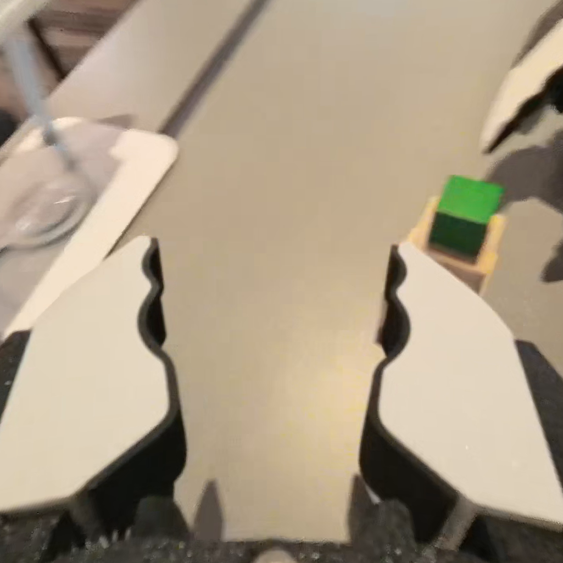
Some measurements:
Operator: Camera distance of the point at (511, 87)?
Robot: roughly 28.0 cm
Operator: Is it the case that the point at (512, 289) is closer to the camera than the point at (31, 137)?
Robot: yes
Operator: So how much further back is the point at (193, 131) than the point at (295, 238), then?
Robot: roughly 8.2 cm
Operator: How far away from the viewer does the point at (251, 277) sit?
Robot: roughly 33.4 cm
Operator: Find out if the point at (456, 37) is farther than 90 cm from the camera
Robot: no
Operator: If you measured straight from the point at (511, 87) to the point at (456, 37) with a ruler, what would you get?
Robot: roughly 22.6 cm
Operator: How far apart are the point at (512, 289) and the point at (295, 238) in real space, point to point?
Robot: roughly 15.9 cm
